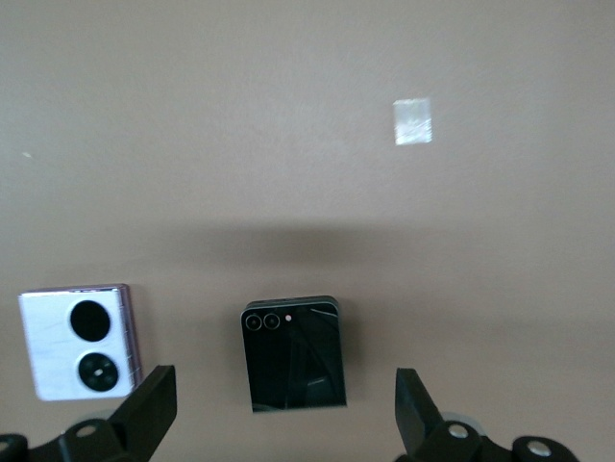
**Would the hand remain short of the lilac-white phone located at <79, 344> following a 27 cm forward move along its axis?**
No

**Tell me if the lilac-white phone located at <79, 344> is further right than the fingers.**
No

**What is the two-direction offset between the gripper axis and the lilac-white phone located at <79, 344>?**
16.2 cm left / 2.8 cm down

